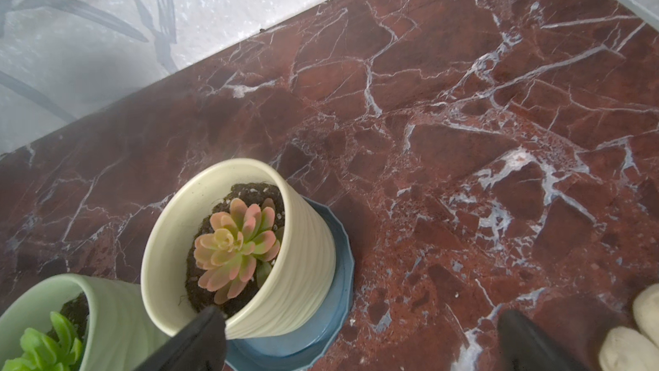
Along the gripper's own up/down axis, how far is the blue saucer @ (290, 353) from the gripper's pointing line? Use inches. No need to be exact. Use signs: + is up.
-5

Must the jaws be moved left so they line up with the blue saucer @ (290, 353)?
yes

Is the cream pot @ (303, 254) on the gripper's right or left side?
left

Along the gripper's pointing direction, would the blue saucer @ (290, 353) lie beyond a 2 in advance?
yes

